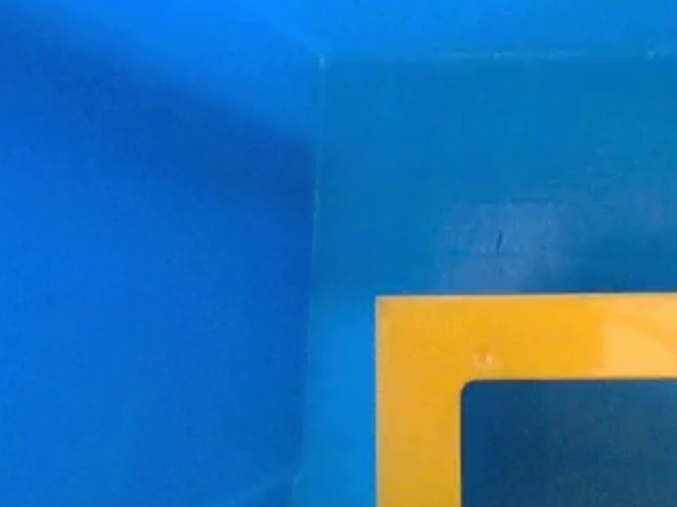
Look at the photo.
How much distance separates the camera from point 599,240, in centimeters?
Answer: 13.0 centimeters
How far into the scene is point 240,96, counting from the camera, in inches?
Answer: 4.7 inches
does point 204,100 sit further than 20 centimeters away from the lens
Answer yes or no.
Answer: No
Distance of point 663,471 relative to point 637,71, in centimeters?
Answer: 6.3 centimeters
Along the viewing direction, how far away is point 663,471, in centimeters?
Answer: 12.4 centimeters
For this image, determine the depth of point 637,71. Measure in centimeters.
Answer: 12.9 centimeters
